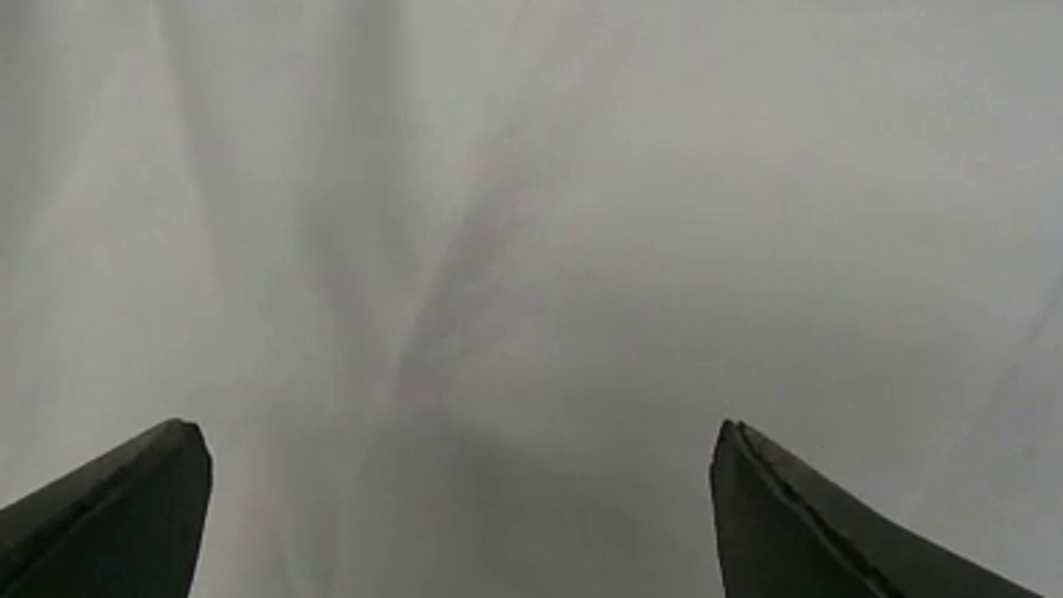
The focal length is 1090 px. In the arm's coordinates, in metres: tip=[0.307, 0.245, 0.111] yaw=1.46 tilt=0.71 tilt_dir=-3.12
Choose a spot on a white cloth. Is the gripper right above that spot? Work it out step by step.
White cloth: pixel (452, 78)
Spot straight below the gripper: (521, 336)
Offset right in the image: about -0.015 m
Offset up in the image: about 0.054 m
Image right, in the arm's axes = (cos(yaw), sin(yaw)) = (cos(1.46), sin(1.46)) = (0.111, 0.994)
Image up, in the arm's axes = (-sin(yaw), cos(yaw)) = (-0.994, 0.111)
Move = offset right * image right + offset up * image up = -0.015 * (0.111, 0.994) + 0.054 * (-0.994, 0.111) = (-0.055, -0.009) m
New position = tip + move = (0.307, 0.245) + (-0.055, -0.009) = (0.252, 0.236) m
Distance to move = sqrt((-0.055)^2 + (-0.009)^2) = 0.056 m
Lined up (within 0.02 m)? 0.056 >= 0.02, so no
